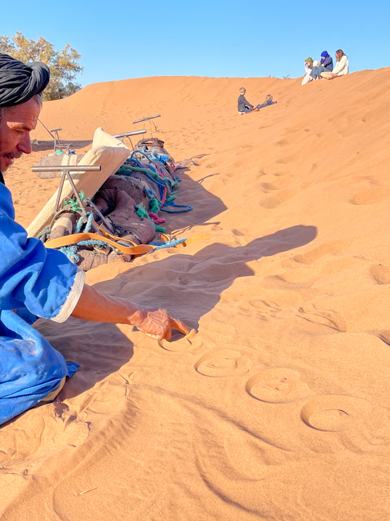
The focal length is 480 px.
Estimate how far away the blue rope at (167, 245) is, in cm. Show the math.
Endpoints: (154, 247), (185, 241)
Actual span ≈ 23.6 cm
Apparent span = √((185 − 154)² + (247 − 241)²) = 32 px
Distance from the camera = focal length × actual span / apparent span = 480 × 23.6 / 32 = 354.0 cm
